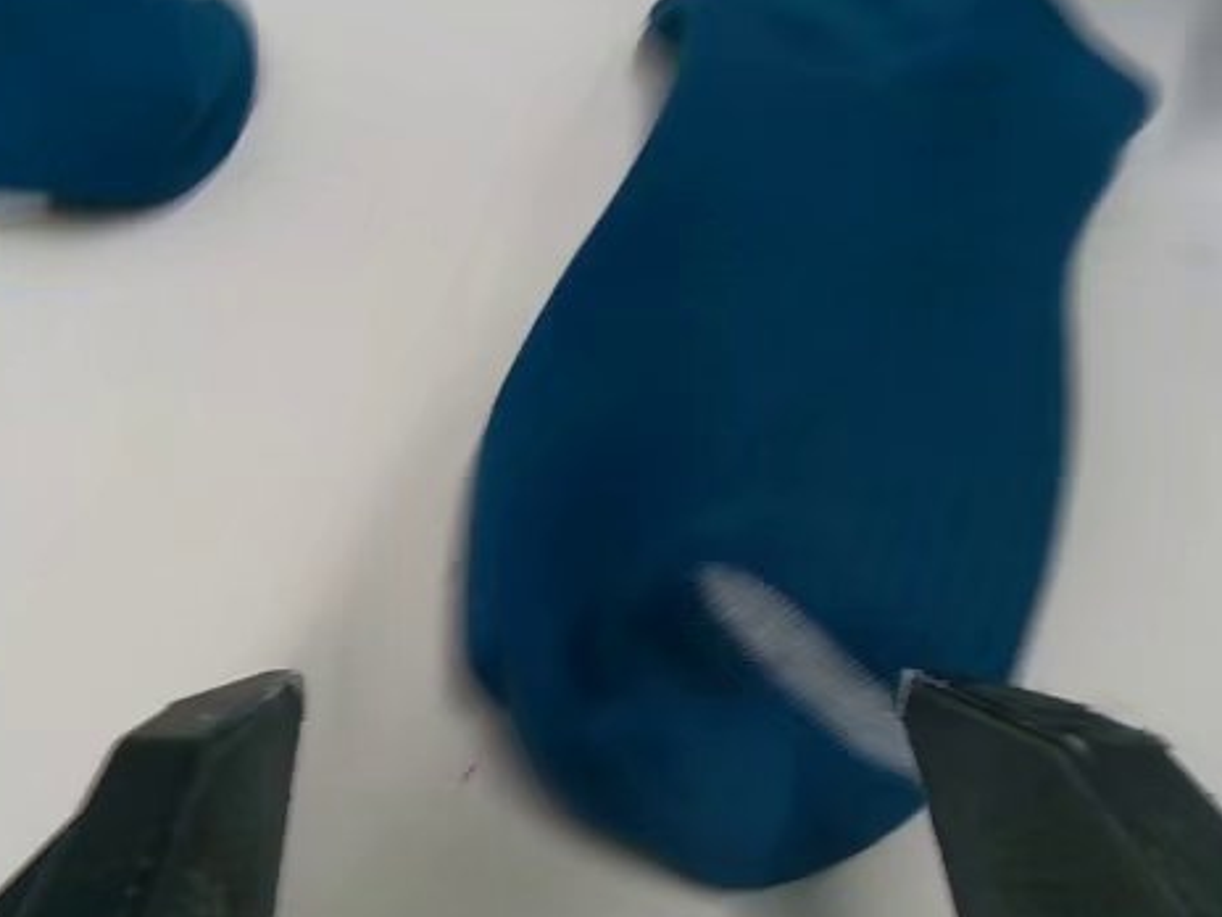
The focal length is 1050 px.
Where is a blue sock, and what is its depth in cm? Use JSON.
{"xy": [770, 470], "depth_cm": 13.4}
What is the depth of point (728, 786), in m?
0.116
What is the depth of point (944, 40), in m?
0.196
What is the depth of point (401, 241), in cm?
17.3
